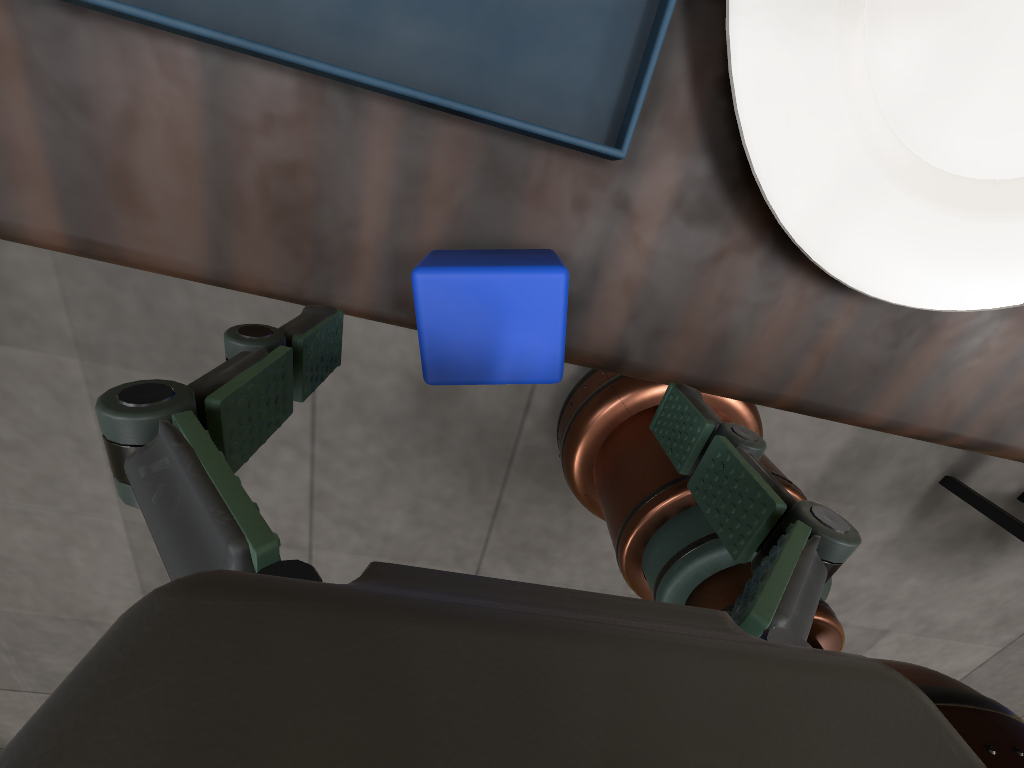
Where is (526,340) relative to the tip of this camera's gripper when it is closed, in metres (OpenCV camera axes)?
(0.007, -0.013, -0.012)

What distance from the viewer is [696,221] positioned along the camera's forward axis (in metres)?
0.182

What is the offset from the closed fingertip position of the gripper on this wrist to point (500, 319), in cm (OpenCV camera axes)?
(-0.3, -2.0, -1.6)

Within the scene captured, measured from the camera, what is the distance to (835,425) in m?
1.207

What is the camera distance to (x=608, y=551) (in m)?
1.439

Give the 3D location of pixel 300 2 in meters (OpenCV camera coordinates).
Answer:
(-0.075, -0.135, 0.141)

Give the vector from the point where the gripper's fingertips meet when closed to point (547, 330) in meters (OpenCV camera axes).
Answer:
(0.015, -0.016, -0.013)

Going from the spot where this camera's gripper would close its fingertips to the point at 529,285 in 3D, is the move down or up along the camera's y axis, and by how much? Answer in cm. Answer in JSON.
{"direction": "up", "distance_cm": 3.2}

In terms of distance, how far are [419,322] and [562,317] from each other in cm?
5.6

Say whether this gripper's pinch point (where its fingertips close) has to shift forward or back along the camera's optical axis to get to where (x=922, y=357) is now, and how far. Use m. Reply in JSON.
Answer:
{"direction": "forward", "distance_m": 0.046}

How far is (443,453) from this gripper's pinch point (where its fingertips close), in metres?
1.095

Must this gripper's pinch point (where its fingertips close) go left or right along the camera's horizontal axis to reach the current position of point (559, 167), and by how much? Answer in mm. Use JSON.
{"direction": "right", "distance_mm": 22}

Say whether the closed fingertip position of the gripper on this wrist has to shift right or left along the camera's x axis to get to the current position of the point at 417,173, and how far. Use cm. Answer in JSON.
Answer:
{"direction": "left", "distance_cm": 3.9}

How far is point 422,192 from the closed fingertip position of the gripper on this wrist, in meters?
0.088

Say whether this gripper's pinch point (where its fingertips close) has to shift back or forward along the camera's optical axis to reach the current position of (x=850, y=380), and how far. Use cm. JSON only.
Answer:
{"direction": "forward", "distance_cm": 5.1}

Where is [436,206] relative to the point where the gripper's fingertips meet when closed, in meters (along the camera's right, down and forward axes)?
(-0.032, -0.074, 0.006)

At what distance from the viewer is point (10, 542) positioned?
1355 mm

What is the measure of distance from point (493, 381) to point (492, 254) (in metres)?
0.054

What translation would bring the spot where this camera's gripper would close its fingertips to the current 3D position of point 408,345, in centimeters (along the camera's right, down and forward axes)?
(-27.4, -9.8, 88.8)

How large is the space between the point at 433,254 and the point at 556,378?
0.075 metres
